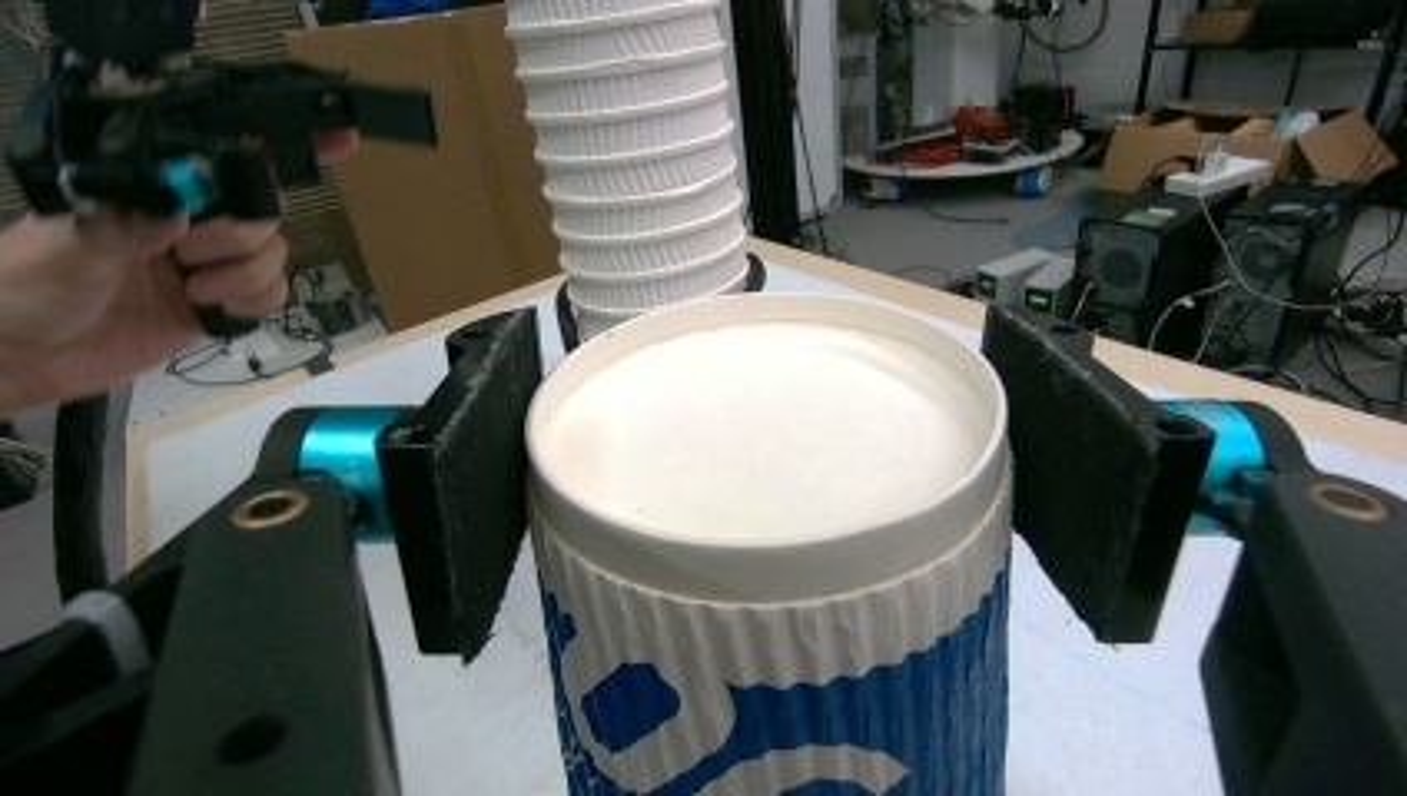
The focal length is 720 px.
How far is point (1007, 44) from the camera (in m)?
3.274
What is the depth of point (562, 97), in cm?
24.9
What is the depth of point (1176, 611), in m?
0.284
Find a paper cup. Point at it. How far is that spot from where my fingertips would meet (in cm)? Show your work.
Where the fingertips would meet: pixel (760, 439), depth: about 11.2 cm
Paper cup: pixel (768, 489), depth: about 8.2 cm
Forward = object depth - fingertip depth = 8.2 - 11.2 = -3.0 cm
Right of the fingertips: about -0.2 cm
Down from the fingertips: about 0.4 cm
Total distance = sqrt(forward^2 + right^2 + down^2) = sqrt((-3.0)^2 + (-0.2)^2 + 0.4^2) = 3.0 cm
